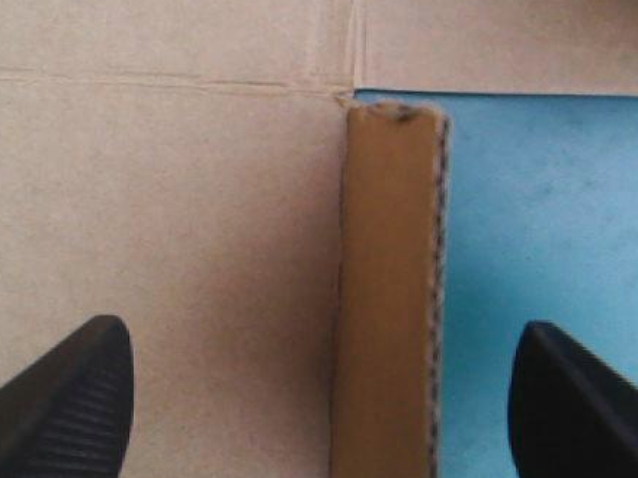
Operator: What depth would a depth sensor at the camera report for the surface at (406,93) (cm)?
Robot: about 16.7 centimeters
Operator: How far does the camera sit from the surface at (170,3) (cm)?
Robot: about 16.9 centimeters
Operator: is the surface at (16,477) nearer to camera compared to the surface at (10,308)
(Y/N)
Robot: Y
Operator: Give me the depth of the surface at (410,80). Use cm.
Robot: about 16.6 centimeters
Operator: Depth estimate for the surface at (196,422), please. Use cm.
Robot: about 17.8 centimeters
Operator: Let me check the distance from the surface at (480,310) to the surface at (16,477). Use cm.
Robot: about 11.4 centimeters
